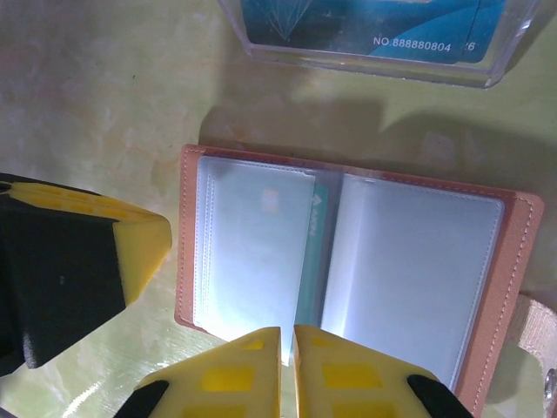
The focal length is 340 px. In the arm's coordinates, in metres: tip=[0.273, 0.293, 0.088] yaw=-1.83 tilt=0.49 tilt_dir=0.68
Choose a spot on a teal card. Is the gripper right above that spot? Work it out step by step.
Teal card: at (315, 244)
Spot straight below the gripper: (341, 271)
Error right in the image: about -0.011 m
Error up in the image: about 0.011 m
Image right, in the arm's axes = (cos(yaw), sin(yaw)) = (cos(-1.83), sin(-1.83)) = (-0.256, -0.967)
Image up, in the arm's axes = (-sin(yaw), cos(yaw)) = (0.967, -0.256)
Move = error right * image right + error up * image up = -0.011 * (-0.256, -0.967) + 0.011 * (0.967, -0.256) = (0.013, 0.008) m
Goal = tip + move = (0.273, 0.293) + (0.013, 0.008) = (0.286, 0.301) m
Length of the move = sqrt(0.013^2 + 0.008^2) = 0.015 m
Lined up (within 0.02 m)? 0.015 < 0.02, so yes
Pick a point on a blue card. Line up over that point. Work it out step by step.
Blue card: at (365, 26)
Spot straight below the gripper: (341, 271)
Error right in the image: about 0.011 m
Error up in the image: about 0.097 m
Image right, in the arm's axes = (cos(yaw), sin(yaw)) = (cos(-1.83), sin(-1.83)) = (-0.256, -0.967)
Image up, in the arm's axes = (-sin(yaw), cos(yaw)) = (0.967, -0.256)
Move = error right * image right + error up * image up = 0.011 * (-0.256, -0.967) + 0.097 * (0.967, -0.256) = (0.091, -0.035) m
Goal = tip + move = (0.273, 0.293) + (0.091, -0.035) = (0.364, 0.258) m
Length of the move = sqrt(0.091^2 + (-0.035)^2) = 0.097 m
Lined up to begin with (within 0.02 m)? 0.097 >= 0.02, so no
